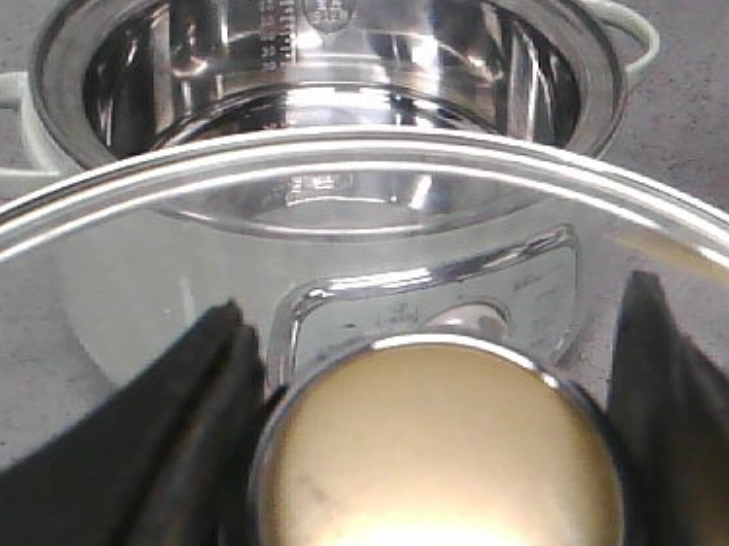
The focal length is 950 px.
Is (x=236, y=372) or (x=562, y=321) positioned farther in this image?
(x=562, y=321)

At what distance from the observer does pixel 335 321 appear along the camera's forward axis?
30.9 cm

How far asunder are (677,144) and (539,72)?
0.19 m

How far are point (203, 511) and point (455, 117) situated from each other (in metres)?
0.40

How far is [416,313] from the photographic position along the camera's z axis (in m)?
0.31

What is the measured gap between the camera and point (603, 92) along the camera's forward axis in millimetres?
373

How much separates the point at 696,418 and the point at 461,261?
0.21 m

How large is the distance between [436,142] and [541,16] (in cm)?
26.1

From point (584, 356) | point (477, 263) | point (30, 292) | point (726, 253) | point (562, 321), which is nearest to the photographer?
point (726, 253)

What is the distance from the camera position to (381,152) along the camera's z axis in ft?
0.62

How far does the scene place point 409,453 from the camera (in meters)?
0.10

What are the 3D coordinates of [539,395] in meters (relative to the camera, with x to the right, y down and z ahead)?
(0.019, 0.013, 0.106)

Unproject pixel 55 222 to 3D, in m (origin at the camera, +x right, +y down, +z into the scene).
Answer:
(-0.054, -0.009, 0.175)

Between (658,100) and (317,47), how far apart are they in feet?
0.82

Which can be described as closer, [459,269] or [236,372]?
[236,372]

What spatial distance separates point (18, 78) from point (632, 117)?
1.217 feet

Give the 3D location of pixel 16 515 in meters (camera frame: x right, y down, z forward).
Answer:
(-0.026, 0.018, 0.079)

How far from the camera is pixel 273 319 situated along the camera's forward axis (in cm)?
30.1

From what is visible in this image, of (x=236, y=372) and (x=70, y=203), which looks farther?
(x=70, y=203)

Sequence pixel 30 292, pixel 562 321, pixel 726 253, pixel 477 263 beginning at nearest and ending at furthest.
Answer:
pixel 726 253, pixel 477 263, pixel 562 321, pixel 30 292

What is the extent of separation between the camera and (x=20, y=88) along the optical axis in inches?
15.03

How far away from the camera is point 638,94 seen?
2.008 feet

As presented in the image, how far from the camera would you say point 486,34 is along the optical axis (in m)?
0.46
